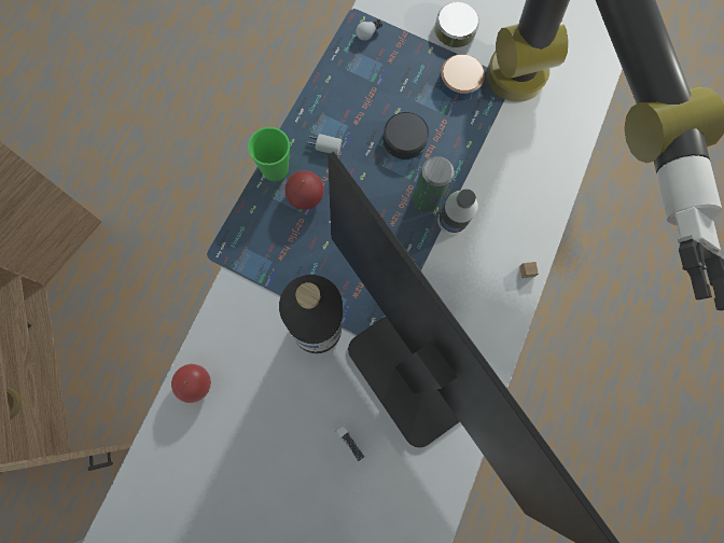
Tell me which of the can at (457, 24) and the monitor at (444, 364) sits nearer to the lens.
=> The monitor, by the look of it.
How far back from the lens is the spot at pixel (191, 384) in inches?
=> It's about 36.0in away.
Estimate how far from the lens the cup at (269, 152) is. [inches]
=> The depth is 41.4in.
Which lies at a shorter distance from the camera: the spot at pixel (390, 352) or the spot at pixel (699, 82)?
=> The spot at pixel (390, 352) sits closer.
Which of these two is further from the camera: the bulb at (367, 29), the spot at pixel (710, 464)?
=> Farther: the spot at pixel (710, 464)
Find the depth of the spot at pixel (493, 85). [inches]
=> Around 43.7in.
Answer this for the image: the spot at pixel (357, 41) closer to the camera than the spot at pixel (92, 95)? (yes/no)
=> yes
